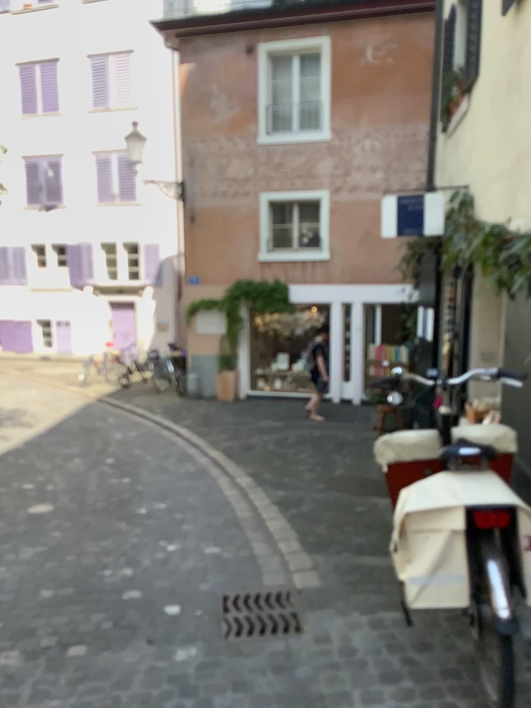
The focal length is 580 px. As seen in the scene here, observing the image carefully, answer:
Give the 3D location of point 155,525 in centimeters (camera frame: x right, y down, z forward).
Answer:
(-81, 125, 417)

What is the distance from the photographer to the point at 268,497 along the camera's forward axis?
4777 millimetres

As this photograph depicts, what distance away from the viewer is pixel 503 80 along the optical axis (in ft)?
13.7

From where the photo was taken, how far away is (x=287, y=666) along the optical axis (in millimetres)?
2344

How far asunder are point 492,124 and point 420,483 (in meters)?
3.43

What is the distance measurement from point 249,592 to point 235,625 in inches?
13.6

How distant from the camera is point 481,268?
11.4 ft

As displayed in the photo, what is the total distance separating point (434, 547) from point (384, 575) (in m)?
1.37

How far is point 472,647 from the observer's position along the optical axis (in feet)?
7.70

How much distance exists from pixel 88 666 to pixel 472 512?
1.69 m

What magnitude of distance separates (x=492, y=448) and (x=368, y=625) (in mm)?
1112

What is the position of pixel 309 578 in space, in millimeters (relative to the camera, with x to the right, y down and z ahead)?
(237, 1240, 3164)

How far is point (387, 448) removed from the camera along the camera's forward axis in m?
2.96

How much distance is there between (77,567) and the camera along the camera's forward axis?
3436mm

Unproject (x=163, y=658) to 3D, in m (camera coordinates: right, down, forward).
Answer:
(-0.44, 1.30, 2.44)

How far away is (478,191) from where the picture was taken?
4.72 m

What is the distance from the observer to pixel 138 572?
3.33 metres
